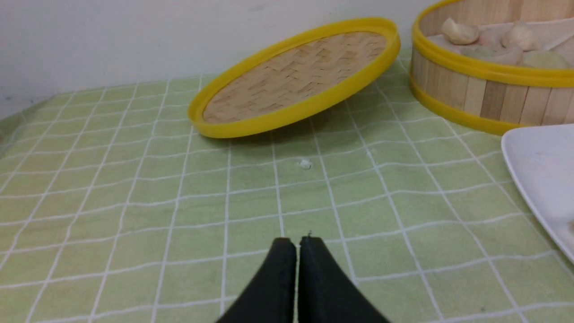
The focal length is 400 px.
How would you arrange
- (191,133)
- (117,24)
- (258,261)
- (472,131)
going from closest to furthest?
(258,261)
(472,131)
(191,133)
(117,24)

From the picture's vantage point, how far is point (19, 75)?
23.52 inches

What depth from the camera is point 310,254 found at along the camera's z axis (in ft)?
0.333

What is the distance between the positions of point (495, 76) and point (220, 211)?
0.286m

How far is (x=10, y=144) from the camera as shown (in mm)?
504

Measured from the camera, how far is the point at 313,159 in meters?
0.414

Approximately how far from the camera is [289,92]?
50.3cm

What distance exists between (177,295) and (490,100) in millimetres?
337

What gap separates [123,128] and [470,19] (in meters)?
0.491

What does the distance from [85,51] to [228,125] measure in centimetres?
32.2

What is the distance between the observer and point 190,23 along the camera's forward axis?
567 millimetres

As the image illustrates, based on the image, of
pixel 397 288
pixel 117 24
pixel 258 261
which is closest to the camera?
pixel 397 288

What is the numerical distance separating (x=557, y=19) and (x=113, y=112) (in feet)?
1.980

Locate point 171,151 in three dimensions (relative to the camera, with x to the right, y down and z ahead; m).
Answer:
(-0.131, -0.017, 0.454)

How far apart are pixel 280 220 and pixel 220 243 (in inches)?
2.14

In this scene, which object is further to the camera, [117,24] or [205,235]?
[117,24]

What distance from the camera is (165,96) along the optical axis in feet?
1.871

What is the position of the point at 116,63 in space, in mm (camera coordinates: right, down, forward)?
(-253, -151, 597)

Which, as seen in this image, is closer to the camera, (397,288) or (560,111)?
(397,288)

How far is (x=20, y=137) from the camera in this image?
0.514 metres

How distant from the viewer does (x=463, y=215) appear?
13.12 inches

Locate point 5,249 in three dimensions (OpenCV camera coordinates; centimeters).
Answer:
(-25.0, 7.3, 35.7)

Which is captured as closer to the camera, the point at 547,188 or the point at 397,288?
the point at 397,288
